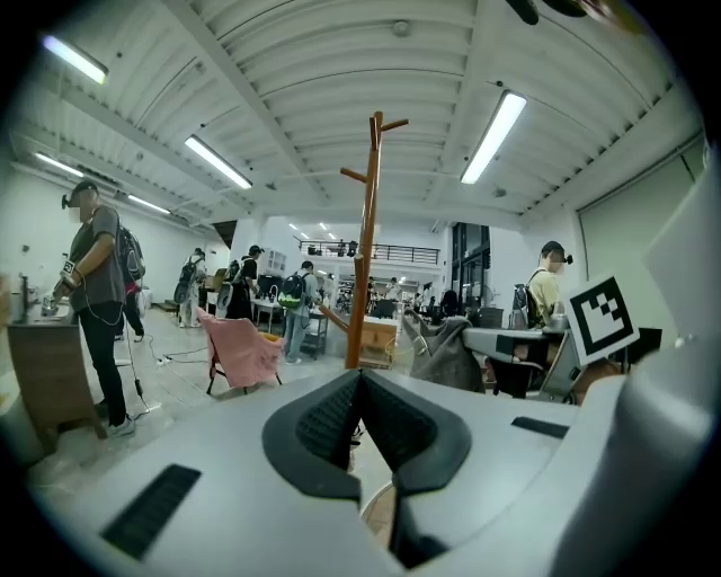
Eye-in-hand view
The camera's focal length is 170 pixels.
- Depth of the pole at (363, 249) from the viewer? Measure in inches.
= 15.8
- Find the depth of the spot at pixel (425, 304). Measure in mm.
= 5800
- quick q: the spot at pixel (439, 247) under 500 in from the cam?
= Yep.
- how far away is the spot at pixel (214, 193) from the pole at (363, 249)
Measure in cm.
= 419.2
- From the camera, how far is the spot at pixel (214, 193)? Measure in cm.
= 262.5
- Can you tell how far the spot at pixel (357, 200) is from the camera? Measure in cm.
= 319.0
